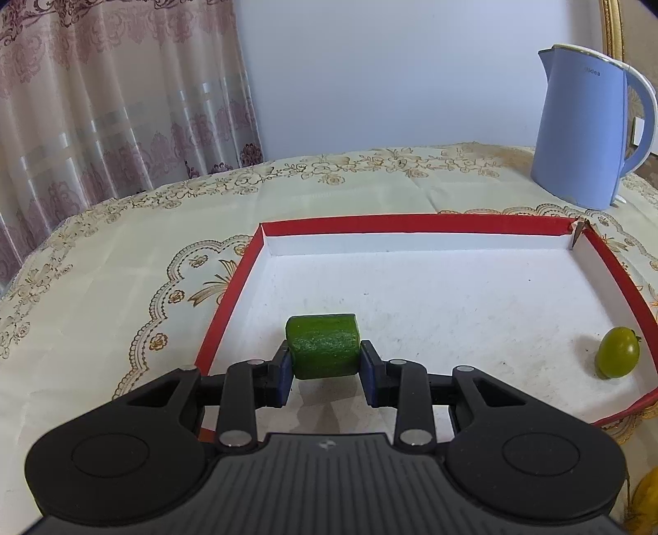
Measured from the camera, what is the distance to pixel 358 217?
0.847 feet

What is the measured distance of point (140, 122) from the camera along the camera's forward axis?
67.4cm

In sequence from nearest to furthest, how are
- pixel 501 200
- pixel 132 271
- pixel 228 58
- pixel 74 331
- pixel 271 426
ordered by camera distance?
1. pixel 271 426
2. pixel 74 331
3. pixel 132 271
4. pixel 501 200
5. pixel 228 58

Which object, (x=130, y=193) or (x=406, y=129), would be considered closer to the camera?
(x=130, y=193)

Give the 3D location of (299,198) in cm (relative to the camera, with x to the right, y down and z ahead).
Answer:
(-3.3, -9.4, 37.5)

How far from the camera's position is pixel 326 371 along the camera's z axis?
0.134m

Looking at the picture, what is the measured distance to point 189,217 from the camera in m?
0.373

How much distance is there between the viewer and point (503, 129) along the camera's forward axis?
0.853 metres

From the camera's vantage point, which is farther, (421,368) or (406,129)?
(406,129)

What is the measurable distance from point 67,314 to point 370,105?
1.041 m

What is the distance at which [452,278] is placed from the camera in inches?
9.26

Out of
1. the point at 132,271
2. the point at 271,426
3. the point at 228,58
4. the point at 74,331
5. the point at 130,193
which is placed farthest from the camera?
the point at 228,58

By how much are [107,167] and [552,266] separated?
0.983 m

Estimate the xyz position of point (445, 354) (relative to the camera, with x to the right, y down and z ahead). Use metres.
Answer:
(0.076, 0.052, 0.184)

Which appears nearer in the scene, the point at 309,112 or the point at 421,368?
the point at 421,368

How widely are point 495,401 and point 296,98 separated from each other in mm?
1172

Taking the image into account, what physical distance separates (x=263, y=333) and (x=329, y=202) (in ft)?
0.659

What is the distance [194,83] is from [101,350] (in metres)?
0.995

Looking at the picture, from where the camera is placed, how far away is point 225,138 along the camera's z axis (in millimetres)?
1039

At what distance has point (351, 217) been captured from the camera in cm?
26.0

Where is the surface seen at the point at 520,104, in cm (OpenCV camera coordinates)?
(65.2, -56.8, 76.5)

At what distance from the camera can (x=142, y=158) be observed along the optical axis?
0.713m

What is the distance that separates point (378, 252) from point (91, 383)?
0.896 feet
